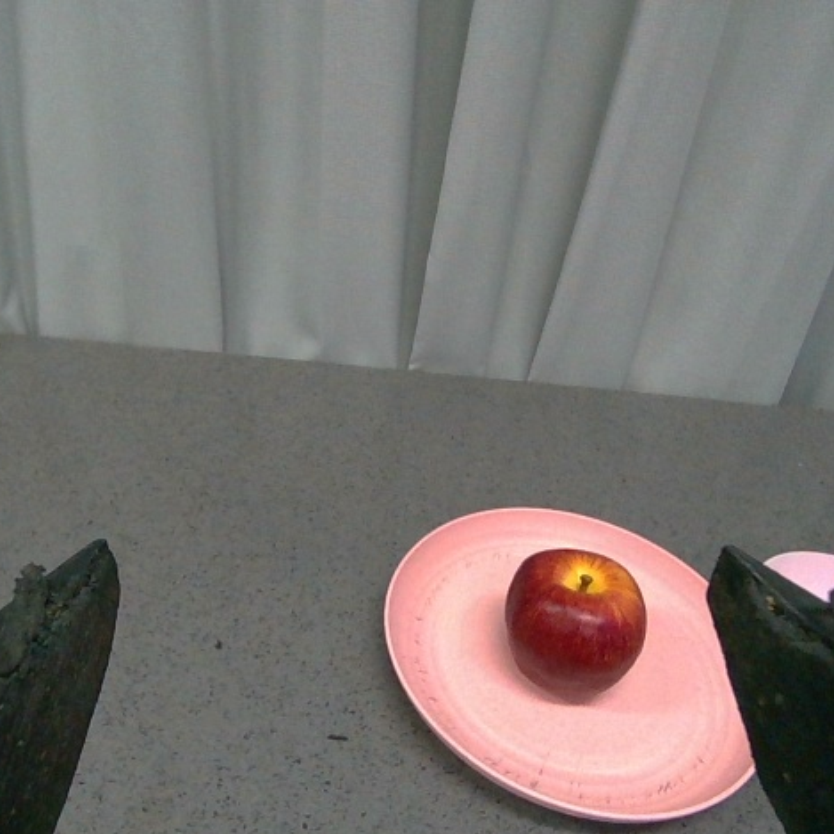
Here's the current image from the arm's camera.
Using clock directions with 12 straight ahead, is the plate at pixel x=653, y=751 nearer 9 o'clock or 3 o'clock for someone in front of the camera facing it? 9 o'clock
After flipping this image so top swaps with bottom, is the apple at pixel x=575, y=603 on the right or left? right
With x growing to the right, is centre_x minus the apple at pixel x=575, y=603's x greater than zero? no
